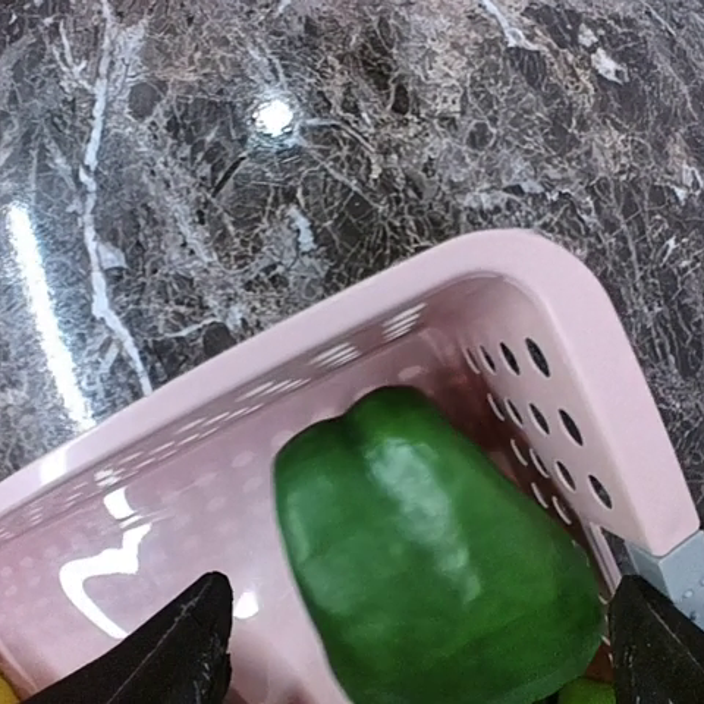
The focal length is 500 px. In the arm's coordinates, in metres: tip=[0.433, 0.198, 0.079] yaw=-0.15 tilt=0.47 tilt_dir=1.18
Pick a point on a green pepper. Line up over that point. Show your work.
Green pepper: at (445, 593)
Spot straight below the gripper: (422, 607)
Gap right in the picture ≈ 0.004 m
Gap up in the picture ≈ 0.005 m
Picture right, in the arm's axes = (cos(yaw), sin(yaw)) = (cos(-0.15), sin(-0.15)) = (0.989, -0.149)
Picture up, in the arm's axes = (-sin(yaw), cos(yaw)) = (0.149, 0.989)
Move = gap right × picture right + gap up × picture up = 0.004 × (0.989, -0.149) + 0.005 × (0.149, 0.989) = (0.005, 0.004) m
Goal = tip + move = (0.433, 0.198) + (0.005, 0.004) = (0.438, 0.202) m
Distance to move = √(0.005² + 0.004²) = 0.006 m
Lined up to begin with (within 0.02 m)? 0.006 < 0.02, so yes
